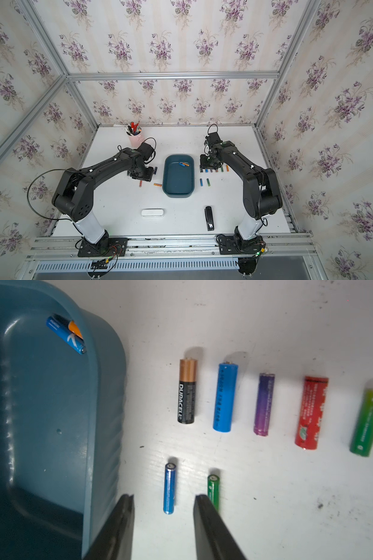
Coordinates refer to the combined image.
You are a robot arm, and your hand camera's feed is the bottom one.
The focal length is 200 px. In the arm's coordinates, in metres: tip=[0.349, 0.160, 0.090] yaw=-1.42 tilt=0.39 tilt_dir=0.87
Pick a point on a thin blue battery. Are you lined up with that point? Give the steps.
Thin blue battery: at (168, 488)
Spot straight below the gripper: (185, 437)
Error right in the image ≈ -0.013 m
Error up in the image ≈ -0.043 m
Image right, in the arm's axes = (cos(yaw), sin(yaw)) = (cos(-1.42), sin(-1.42)) = (0.150, -0.989)
Image up, in the arm's axes = (-sin(yaw), cos(yaw)) = (0.989, 0.150)
Move = error right × image right + error up × image up = -0.013 × (0.150, -0.989) + (-0.043) × (0.989, 0.150) = (-0.044, 0.006) m
New position = tip + move = (0.349, 0.160) + (-0.044, 0.006) = (0.305, 0.166) m
Length of the move = √((-0.044)² + 0.006²) = 0.044 m
Lined up (within 0.02 m)? 0.044 ≥ 0.02, so no
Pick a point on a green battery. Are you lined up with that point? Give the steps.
Green battery: at (213, 489)
Spot straight below the gripper: (185, 437)
Error right in the image ≈ 0.027 m
Error up in the image ≈ -0.037 m
Image right, in the arm's axes = (cos(yaw), sin(yaw)) = (cos(-1.42), sin(-1.42)) = (0.150, -0.989)
Image up, in the arm's axes = (-sin(yaw), cos(yaw)) = (0.989, 0.150)
Move = error right × image right + error up × image up = 0.027 × (0.150, -0.989) + (-0.037) × (0.989, 0.150) = (-0.033, -0.032) m
New position = tip + move = (0.349, 0.160) + (-0.033, -0.032) = (0.316, 0.128) m
Length of the move = √((-0.033)² + (-0.032)²) = 0.046 m
Lined up (within 0.02 m)? 0.046 ≥ 0.02, so no
